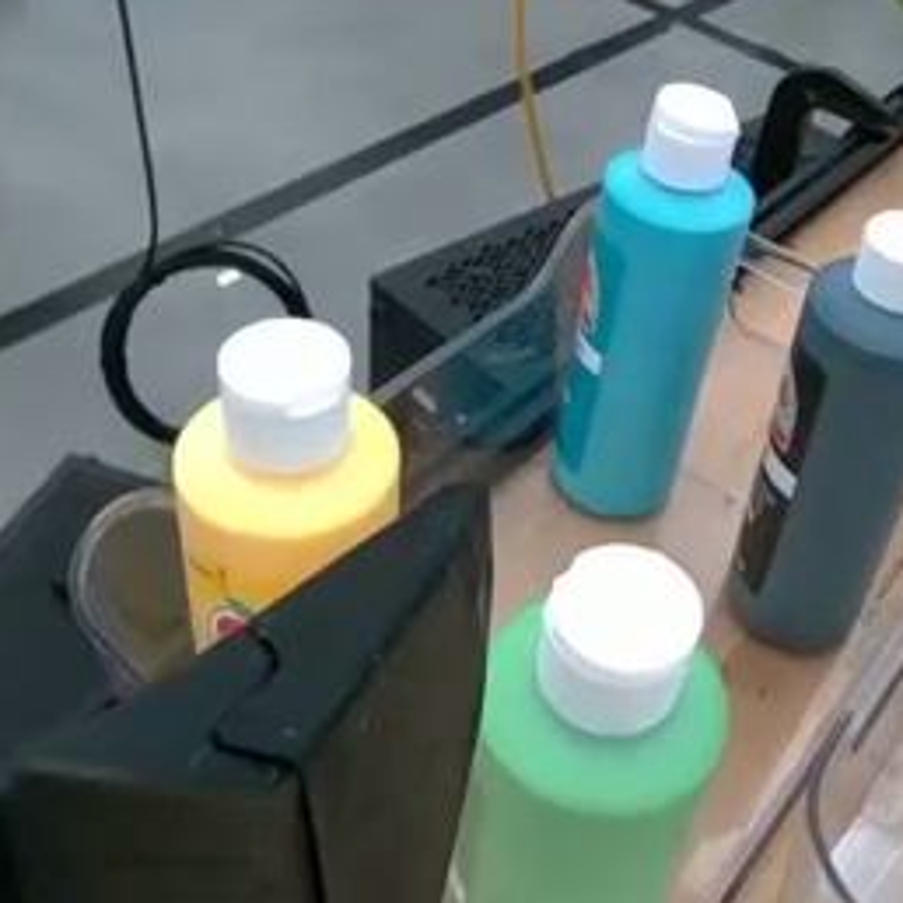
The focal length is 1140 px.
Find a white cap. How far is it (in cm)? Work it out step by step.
Location: (624, 614)
Edge pixels: (604, 732), (637, 546)
Apparent span = √((637 - 604)² + (732 - 546)²) = 189 px
Actual span ≈ 3.3 cm
Distance = focal length × actual span / apparent span = 1140 × 3.3 / 189 = 19.9 cm
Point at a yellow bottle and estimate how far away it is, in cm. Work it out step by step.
Location: (288, 449)
Edge pixels: (178, 490), (397, 463)
Apparent span = √((397 - 178)² + (490 - 463)²) = 221 px
Actual span ≈ 4.7 cm
Distance = focal length × actual span / apparent span = 1140 × 4.7 / 221 = 24.2 cm
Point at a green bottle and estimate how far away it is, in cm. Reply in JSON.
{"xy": [607, 701], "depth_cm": 19.9}
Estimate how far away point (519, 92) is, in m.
2.481
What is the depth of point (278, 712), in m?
0.063
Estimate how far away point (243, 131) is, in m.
2.215
